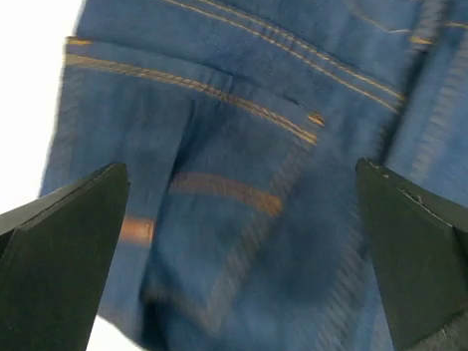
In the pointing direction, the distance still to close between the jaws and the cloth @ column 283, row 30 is 8.3cm.
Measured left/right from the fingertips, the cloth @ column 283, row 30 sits 2.0cm right.
